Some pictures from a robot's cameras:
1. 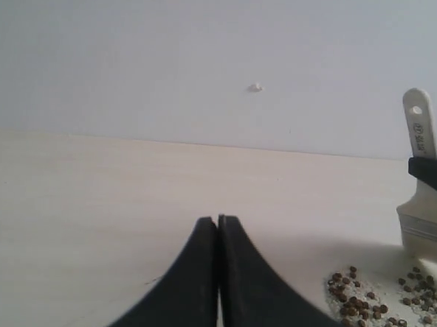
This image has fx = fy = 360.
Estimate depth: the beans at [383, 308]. 403 millimeters
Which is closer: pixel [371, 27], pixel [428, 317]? pixel [428, 317]
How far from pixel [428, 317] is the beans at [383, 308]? 46 millimeters
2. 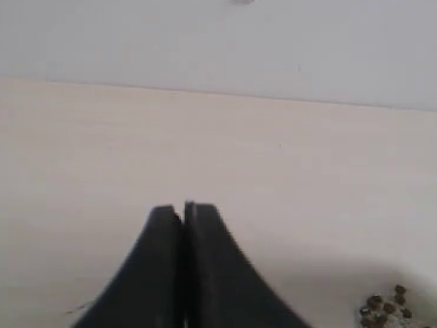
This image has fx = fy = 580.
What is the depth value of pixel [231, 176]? 574 millimeters
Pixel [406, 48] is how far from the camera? 753 millimeters
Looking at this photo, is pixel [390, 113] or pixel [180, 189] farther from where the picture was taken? pixel [390, 113]
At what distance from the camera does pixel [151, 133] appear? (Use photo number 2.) 627 millimeters
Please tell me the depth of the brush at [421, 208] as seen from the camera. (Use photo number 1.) 395 millimeters
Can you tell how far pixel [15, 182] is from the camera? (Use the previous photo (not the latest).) 531 millimeters
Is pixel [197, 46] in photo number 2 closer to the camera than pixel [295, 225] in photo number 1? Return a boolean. false
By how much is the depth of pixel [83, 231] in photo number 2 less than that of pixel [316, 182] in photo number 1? 186 millimeters
